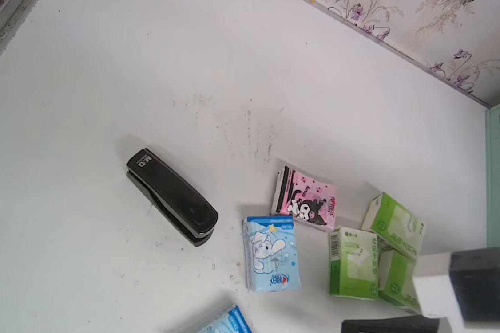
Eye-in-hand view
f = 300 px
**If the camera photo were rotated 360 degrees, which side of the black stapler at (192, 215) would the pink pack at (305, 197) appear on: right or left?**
right

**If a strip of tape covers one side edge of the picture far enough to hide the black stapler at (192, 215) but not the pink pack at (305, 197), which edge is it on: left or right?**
left

